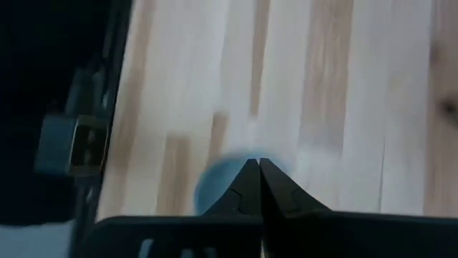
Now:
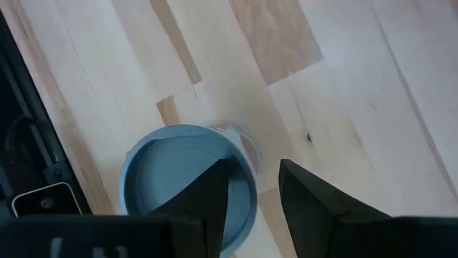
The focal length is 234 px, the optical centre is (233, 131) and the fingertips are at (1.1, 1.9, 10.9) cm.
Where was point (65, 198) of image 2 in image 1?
[101, 140]
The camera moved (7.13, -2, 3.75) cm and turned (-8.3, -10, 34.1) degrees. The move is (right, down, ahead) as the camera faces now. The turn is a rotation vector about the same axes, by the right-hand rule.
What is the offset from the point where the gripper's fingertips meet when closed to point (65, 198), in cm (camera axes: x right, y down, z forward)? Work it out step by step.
Same point in image 1: (101, 140)
Lens distortion: small
Without the rotation = (101, 140) rotated by (8.3, 10, -34.1) degrees = (165, 164)
Parallax in x = 165 - 65 = 100 px
Pixels from centre = 165 - 233 = -68 px
Depth = (focal length × move right - pixels from centre × move ahead) / parallax = (234 × 7.13 - (-68) × 3.75) / 100 = (1668.42 - (-255)) / 100 = 1923.42 / 100 = 19.2 cm
Right of the camera ≈ -14.0 cm
Down from the camera ≈ 5.6 cm
Offset = (right, down, depth) - fingertips = (-14.0, 5.6, 19.2) - (1.1, 1.9, 10.9) = (-15.1, 3.7, 8.3) cm
Between the fingers? no
